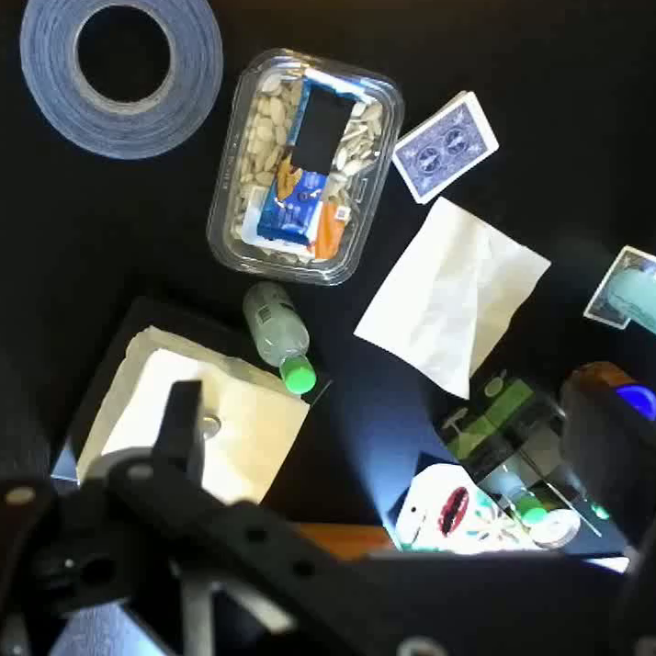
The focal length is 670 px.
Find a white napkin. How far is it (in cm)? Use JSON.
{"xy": [458, 285], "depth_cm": 70.0}
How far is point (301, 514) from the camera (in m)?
0.818
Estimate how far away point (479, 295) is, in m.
0.723
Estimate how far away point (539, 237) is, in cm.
70.9
